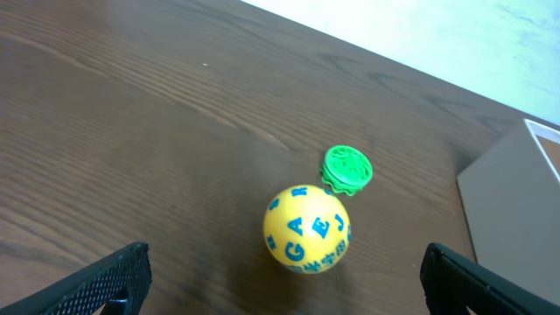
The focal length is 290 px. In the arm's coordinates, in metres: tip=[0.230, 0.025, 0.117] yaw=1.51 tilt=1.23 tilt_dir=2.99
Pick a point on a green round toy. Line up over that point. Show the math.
Green round toy: pixel (346, 165)
Where the gripper would land: below the image
Offset right in the image ≈ 0.097 m
Offset up in the image ≈ 0.153 m
Image right, in the arm's axes = (cos(yaw), sin(yaw)) = (cos(1.51), sin(1.51)) = (0.061, 0.998)
Image up, in the arm's axes = (-sin(yaw), cos(yaw)) = (-0.998, 0.061)
Move = offset right × image right + offset up × image up = 0.097 × (0.061, 0.998) + 0.153 × (-0.998, 0.061) = (-0.147, 0.106) m
Goal = tip + move = (0.230, 0.025) + (-0.147, 0.106) = (0.083, 0.131) m
Length of the move = √((-0.147)² + 0.106²) = 0.181 m
Already lined up (within 0.02 m)? 0.181 ≥ 0.02, so no
